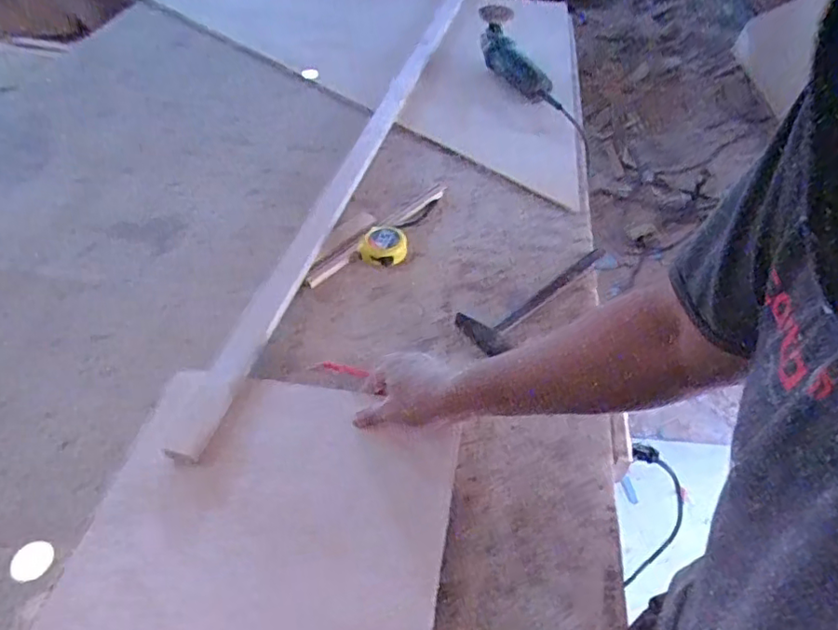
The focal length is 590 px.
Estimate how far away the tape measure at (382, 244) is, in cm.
91.2
